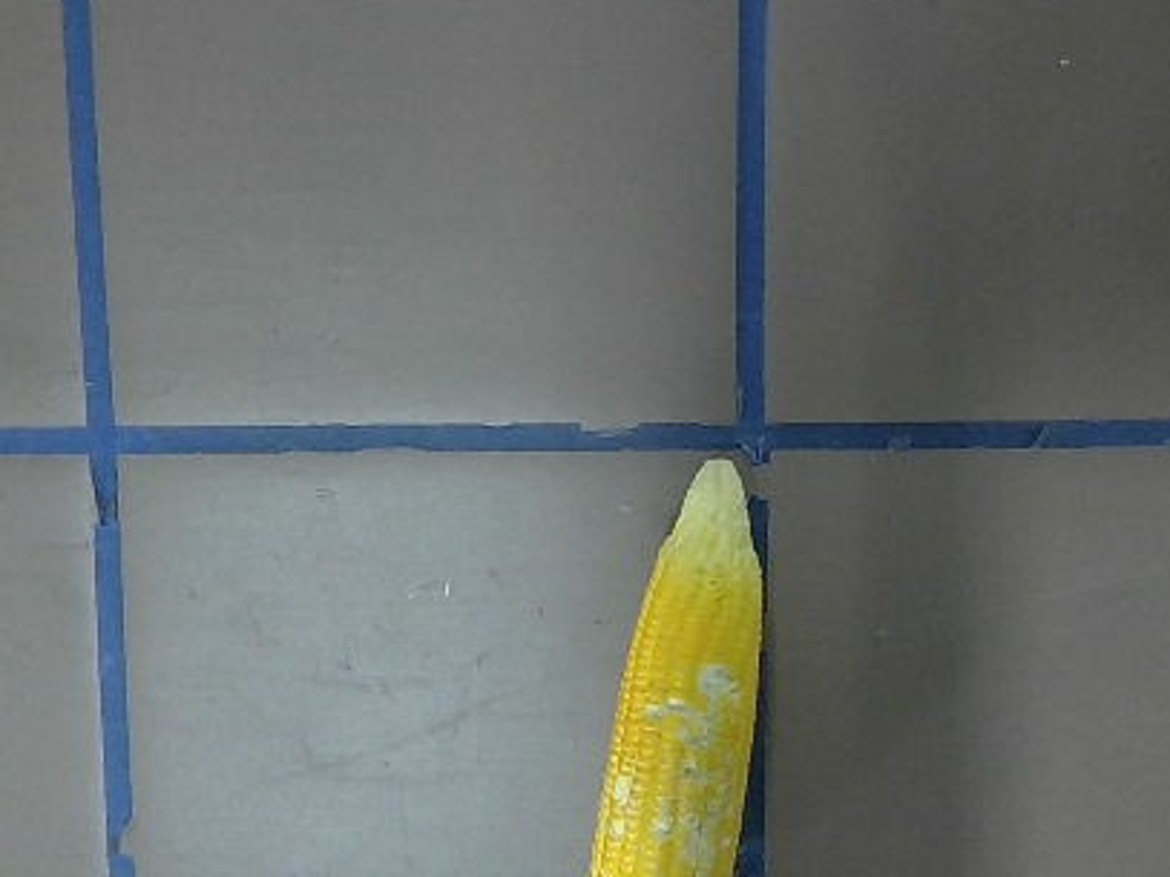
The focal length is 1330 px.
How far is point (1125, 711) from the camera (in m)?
0.50
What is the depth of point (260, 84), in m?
0.47
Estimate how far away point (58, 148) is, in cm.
48.0
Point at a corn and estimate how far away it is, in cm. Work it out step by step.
Position in the image: (674, 792)
Edge pixels: (617, 713), (751, 734)
Apparent span = sqrt((751 - 617)^2 + (734 - 713)^2) = 136 px
Actual span: about 4.7 cm
Distance = focal length * actual span / apparent span = 1330 * 4.7 / 136 = 46.0 cm
